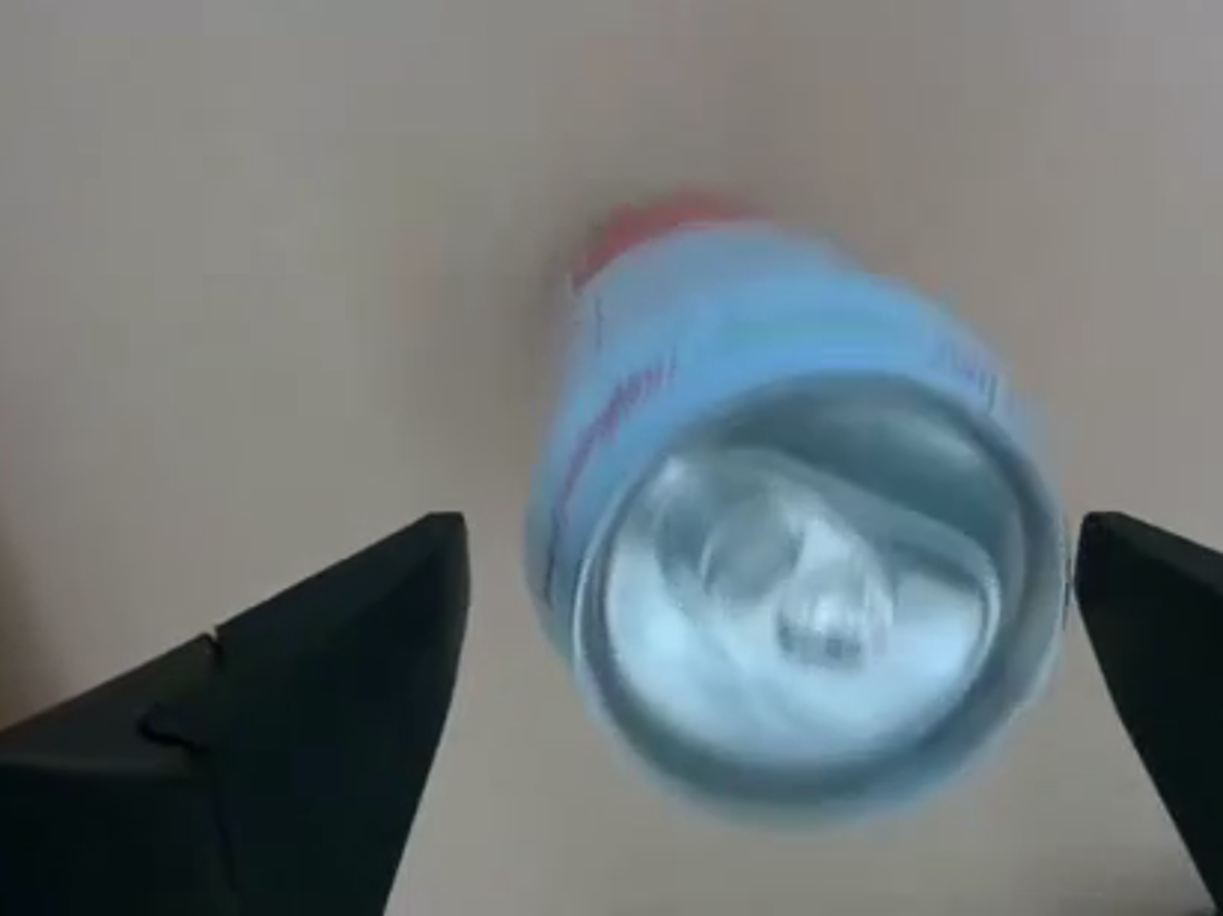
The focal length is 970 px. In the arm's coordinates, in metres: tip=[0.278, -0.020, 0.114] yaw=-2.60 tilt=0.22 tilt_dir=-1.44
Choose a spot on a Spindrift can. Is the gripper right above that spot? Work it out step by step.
Spindrift can: at (793, 524)
Where the gripper would land: (774, 555)
Offset right in the picture ≈ 0.003 m
Offset up in the picture ≈ 0.003 m
Picture right, in the arm's axes = (cos(yaw), sin(yaw)) = (cos(-2.60), sin(-2.60)) = (-0.857, -0.516)
Picture up, in the arm's axes = (-sin(yaw), cos(yaw)) = (0.516, -0.857)
Move = offset right × picture right + offset up × picture up = 0.003 × (-0.857, -0.516) + 0.003 × (0.516, -0.857) = (-0.001, -0.004) m
Target = tip + move = (0.278, -0.020) + (-0.001, -0.004) = (0.277, -0.024) m
Length of the move = √((-0.001)² + (-0.004)²) = 0.004 m
Lined up (within 0.02 m)? 0.004 < 0.02, so yes
